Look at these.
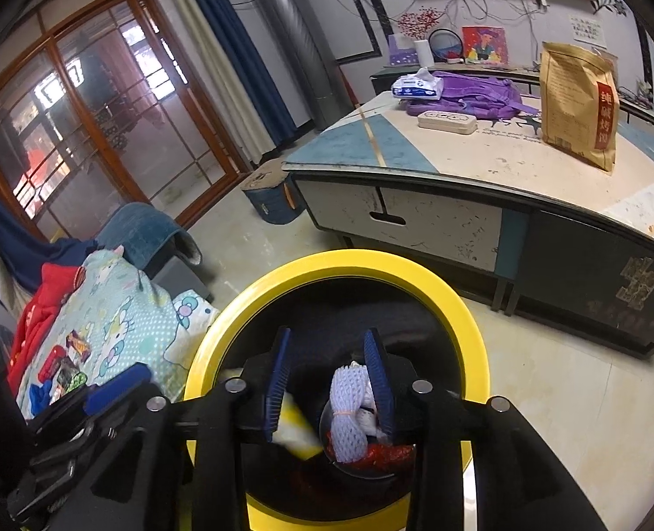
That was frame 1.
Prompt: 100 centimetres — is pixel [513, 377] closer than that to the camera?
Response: Yes.

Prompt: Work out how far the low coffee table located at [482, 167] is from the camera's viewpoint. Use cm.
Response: 42.9 centimetres.

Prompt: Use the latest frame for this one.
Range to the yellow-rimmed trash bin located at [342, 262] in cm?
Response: 27.0 centimetres.

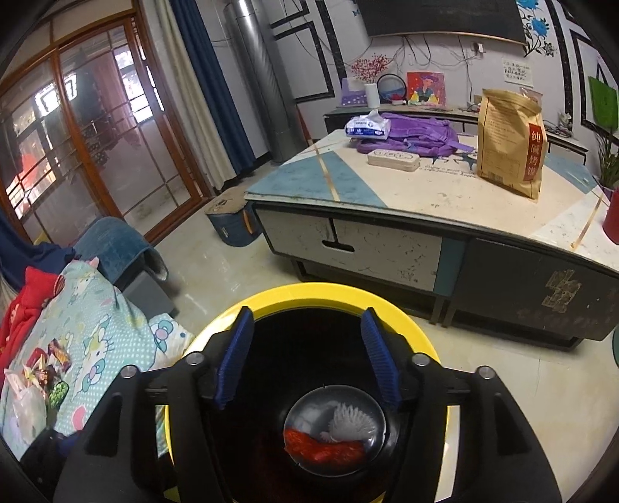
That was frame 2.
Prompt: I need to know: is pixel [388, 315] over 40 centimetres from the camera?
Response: No.

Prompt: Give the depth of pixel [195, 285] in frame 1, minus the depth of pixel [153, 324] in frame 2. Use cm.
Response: 82.6 centimetres.

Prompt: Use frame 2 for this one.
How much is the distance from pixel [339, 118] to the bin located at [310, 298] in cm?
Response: 167.4 centimetres.

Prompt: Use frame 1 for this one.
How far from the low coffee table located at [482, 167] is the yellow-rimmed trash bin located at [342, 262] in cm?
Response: 37.5 centimetres.

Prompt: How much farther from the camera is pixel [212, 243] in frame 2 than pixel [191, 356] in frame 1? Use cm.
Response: 120.5 centimetres.

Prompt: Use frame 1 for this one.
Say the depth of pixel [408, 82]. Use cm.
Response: 66.9 centimetres.

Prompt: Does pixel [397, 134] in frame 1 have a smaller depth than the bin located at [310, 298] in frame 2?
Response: No.

